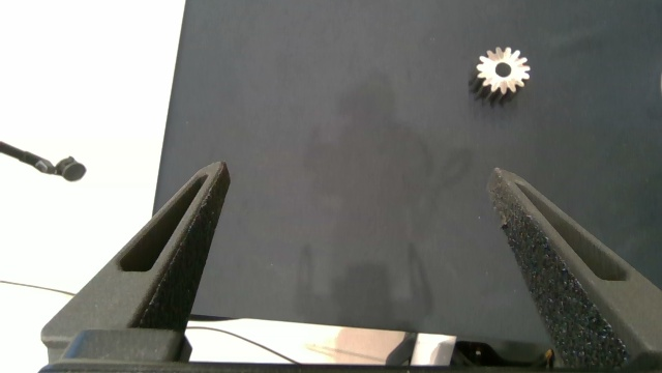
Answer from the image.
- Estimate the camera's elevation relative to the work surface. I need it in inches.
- 13.9 inches.
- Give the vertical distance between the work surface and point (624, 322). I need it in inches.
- 10.9 inches.
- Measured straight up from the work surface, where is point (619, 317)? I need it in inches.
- 10.9 inches.
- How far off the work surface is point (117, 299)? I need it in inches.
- 11.3 inches.
